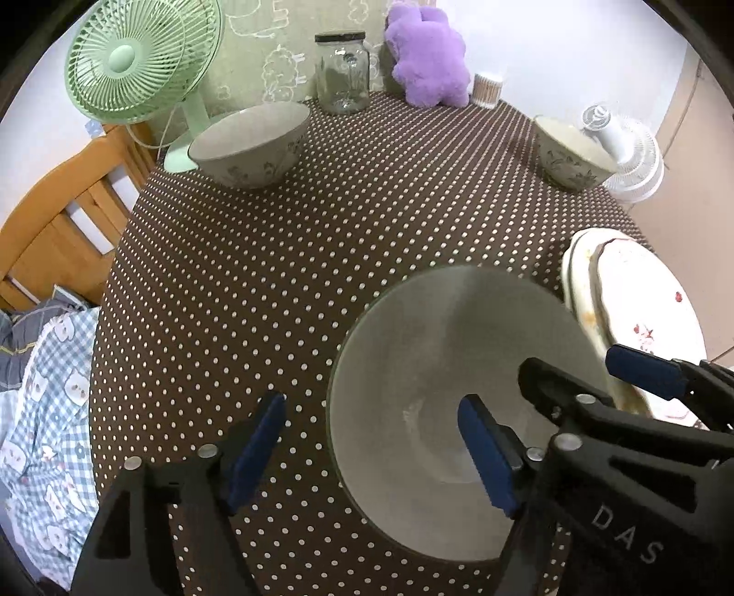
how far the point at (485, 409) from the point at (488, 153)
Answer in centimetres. 33.8 cm
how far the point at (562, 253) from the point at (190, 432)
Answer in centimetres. 34.2 cm
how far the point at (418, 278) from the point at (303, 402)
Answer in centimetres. 10.2 cm
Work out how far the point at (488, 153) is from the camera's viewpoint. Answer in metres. 0.294 m
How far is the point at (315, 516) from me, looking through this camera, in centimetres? 13.2 cm
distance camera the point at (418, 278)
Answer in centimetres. 11.7 cm
